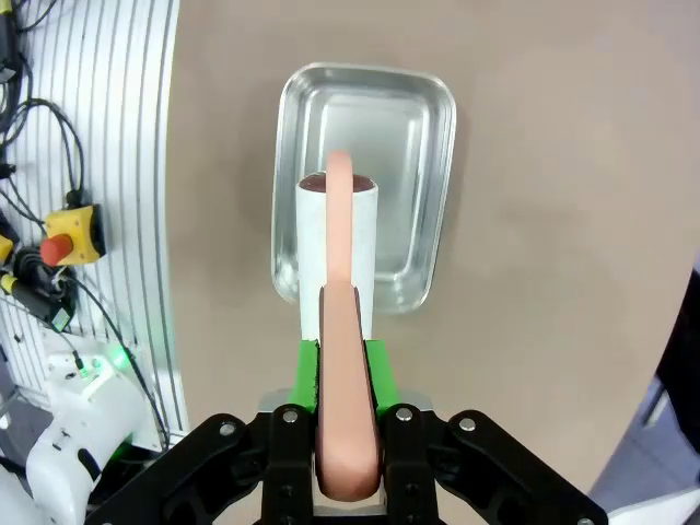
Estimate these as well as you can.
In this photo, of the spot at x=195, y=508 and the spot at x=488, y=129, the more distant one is the spot at x=488, y=129.
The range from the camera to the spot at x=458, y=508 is 0.485 m.
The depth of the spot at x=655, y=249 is 0.352 m.
